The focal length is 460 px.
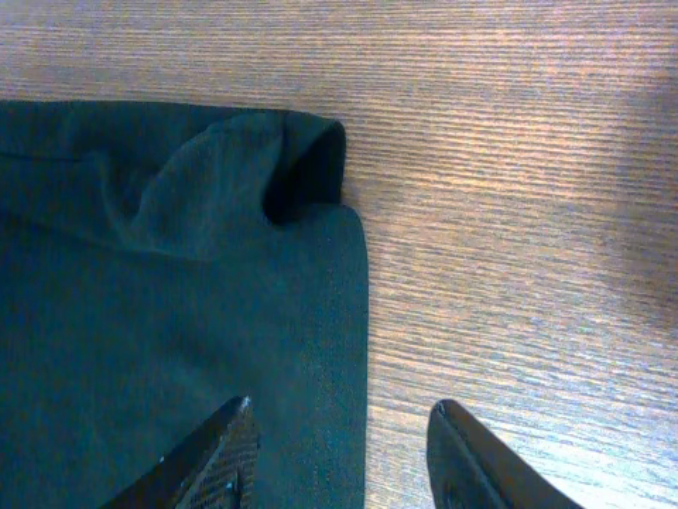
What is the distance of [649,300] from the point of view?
16.4 cm

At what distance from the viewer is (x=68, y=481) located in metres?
0.215

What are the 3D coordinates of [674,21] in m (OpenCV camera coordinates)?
(0.124, -0.086, 0.167)

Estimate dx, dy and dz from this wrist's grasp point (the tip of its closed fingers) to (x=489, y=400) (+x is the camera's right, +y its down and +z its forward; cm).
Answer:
(5.8, 2.2, 8.0)

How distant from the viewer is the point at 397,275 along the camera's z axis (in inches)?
7.32

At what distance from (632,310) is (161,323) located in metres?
0.192

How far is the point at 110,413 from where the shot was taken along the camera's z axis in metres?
0.211

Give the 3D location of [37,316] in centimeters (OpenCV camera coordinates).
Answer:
(-14.7, 3.0, 22.3)

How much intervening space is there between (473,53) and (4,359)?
10.28 inches

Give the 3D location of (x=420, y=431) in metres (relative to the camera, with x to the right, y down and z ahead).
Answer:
(0.032, 0.070, 0.181)

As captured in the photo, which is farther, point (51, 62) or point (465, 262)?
point (51, 62)

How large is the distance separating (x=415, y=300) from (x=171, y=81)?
152 mm

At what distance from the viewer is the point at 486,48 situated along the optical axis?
182 millimetres

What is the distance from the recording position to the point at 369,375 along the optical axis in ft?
0.613

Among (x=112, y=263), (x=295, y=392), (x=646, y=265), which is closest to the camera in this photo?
(x=646, y=265)

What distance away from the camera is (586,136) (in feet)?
0.564

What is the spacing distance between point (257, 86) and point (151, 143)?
5.6 cm

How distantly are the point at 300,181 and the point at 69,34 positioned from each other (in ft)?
0.497

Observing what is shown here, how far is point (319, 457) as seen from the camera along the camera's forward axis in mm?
188

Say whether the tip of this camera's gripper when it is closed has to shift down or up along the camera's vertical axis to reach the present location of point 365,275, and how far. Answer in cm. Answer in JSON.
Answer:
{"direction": "up", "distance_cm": 2.6}

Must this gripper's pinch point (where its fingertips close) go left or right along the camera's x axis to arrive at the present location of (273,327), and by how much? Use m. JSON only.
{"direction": "left", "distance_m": 0.028}

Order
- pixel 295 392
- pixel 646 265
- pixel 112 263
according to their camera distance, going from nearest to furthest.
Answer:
1. pixel 646 265
2. pixel 295 392
3. pixel 112 263

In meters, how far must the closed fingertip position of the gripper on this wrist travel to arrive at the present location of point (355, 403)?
0.095

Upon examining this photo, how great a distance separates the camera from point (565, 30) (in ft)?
0.577

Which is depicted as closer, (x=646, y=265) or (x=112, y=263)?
(x=646, y=265)

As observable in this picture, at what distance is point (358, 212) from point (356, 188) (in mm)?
10

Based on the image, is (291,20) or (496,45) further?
(291,20)
